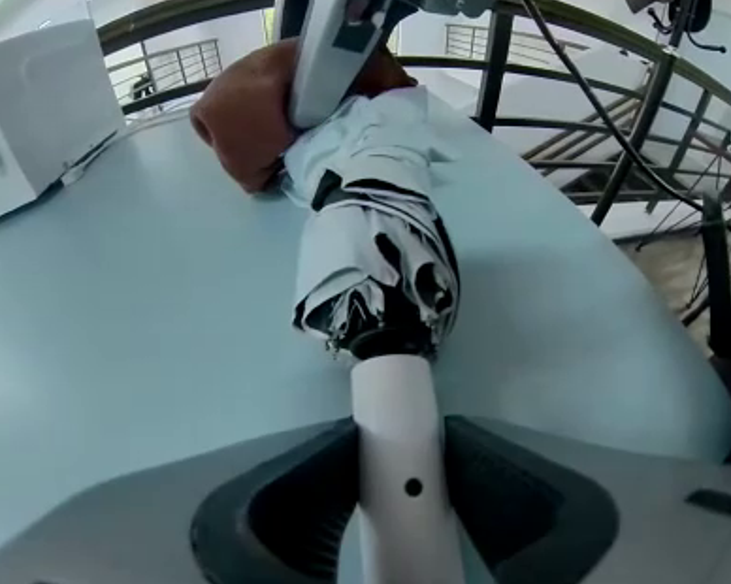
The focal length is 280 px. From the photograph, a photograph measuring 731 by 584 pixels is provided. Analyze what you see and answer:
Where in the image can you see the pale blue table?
(61, 355)

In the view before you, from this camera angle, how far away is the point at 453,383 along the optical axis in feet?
0.417

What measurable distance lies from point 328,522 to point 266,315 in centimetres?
10.9

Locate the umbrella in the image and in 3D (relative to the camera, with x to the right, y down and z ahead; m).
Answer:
[375,215], at (0.004, -0.029, 0.106)

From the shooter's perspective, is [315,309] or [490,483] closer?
[490,483]

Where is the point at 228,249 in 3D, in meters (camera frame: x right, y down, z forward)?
(-0.099, -0.030, 0.198)

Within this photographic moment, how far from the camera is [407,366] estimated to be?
0.100 metres

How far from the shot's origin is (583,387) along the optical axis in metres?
0.117

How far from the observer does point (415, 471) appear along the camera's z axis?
3.37 inches

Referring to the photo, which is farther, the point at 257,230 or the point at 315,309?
the point at 257,230

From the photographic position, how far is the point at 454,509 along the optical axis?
0.085 meters

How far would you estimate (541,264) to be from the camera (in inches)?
6.75

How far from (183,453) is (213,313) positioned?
78 millimetres

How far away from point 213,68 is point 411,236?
7.051 metres

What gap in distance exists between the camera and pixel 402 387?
0.321ft

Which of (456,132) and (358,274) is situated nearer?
(358,274)

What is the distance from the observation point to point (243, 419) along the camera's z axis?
12.2 centimetres

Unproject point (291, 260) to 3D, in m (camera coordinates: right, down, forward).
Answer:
(-0.049, -0.020, 0.186)

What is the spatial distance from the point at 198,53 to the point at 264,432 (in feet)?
22.574
